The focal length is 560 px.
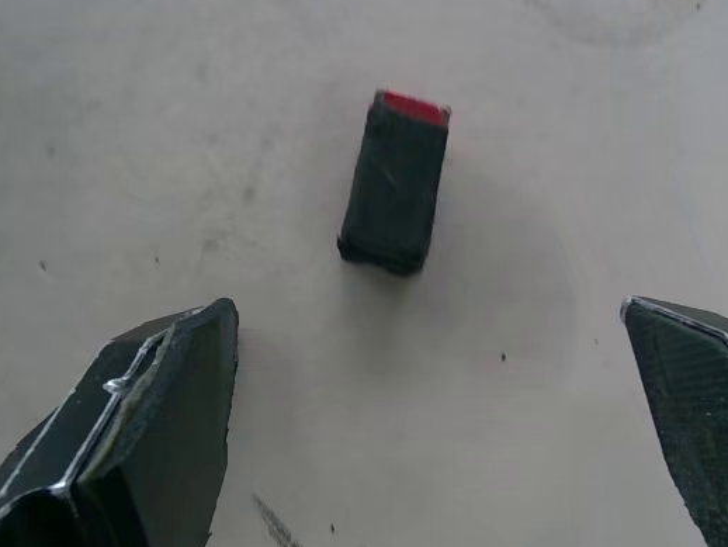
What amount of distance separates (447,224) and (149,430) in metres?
0.07

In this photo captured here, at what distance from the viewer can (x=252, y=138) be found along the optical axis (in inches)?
4.34

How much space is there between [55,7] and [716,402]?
0.13 m

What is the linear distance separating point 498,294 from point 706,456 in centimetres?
4.9

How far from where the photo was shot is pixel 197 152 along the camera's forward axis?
10.8 cm

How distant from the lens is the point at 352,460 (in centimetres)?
10.7

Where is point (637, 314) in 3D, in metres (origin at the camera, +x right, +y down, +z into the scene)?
(0.047, 0.007, 0.095)

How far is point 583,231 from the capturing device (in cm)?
12.4

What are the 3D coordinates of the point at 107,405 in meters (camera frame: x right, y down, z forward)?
(-0.030, 0.015, 0.065)

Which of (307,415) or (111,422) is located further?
(307,415)

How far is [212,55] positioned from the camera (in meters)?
0.11

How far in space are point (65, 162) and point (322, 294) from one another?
0.05 m

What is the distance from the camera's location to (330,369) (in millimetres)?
108

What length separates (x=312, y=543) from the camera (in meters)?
0.10

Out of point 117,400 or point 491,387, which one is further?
point 491,387

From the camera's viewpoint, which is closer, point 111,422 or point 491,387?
point 111,422

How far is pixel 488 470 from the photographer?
10.9 centimetres

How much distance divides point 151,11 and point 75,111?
0.03 m

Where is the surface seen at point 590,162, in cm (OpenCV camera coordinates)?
(5.3, -2.6, 12.8)

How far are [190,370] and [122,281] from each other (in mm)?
35

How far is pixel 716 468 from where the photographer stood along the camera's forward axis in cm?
7.5

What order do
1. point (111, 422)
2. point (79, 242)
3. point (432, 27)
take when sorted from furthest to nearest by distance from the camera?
point (432, 27) → point (79, 242) → point (111, 422)

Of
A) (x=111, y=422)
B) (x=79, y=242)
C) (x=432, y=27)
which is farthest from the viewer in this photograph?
(x=432, y=27)
